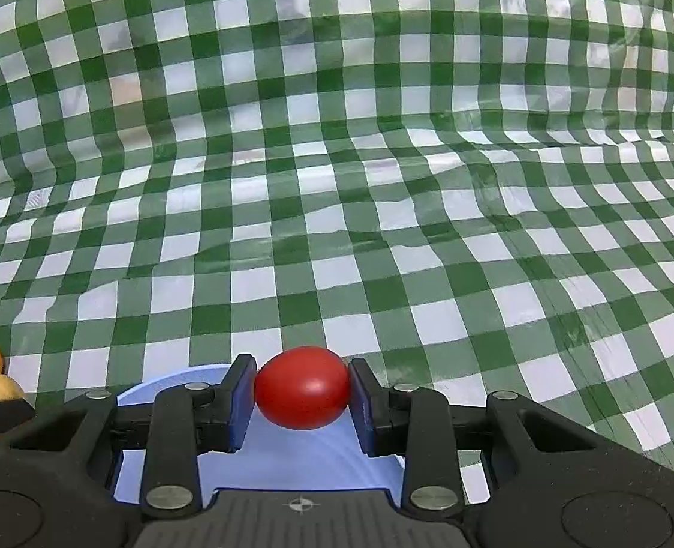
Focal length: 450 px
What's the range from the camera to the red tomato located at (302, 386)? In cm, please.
12.9 centimeters or so.
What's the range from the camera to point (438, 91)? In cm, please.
46.6 centimeters or so.
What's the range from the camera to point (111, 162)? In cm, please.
43.9 centimeters or so.
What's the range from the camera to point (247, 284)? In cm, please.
32.9 centimeters or so.
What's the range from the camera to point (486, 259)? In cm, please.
33.7 centimeters or so.
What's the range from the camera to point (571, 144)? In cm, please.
47.1 centimeters or so.
